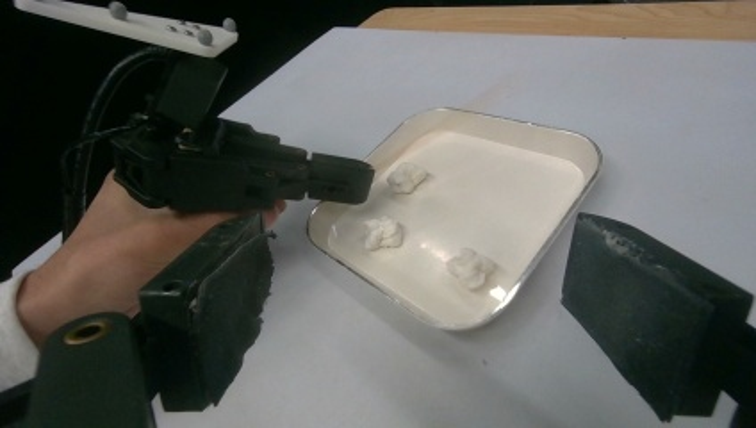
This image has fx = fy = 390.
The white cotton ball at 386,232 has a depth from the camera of 10 inches.
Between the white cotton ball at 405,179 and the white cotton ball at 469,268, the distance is 4 inches.
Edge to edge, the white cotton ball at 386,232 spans 1 inch.
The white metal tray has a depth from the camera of 10 inches.
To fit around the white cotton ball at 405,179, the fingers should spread 1 inch.
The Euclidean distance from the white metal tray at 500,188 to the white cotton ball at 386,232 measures 3 inches.
